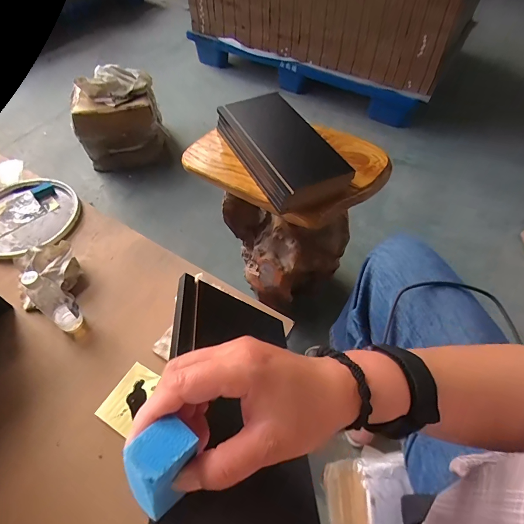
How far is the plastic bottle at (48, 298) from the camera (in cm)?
76.3
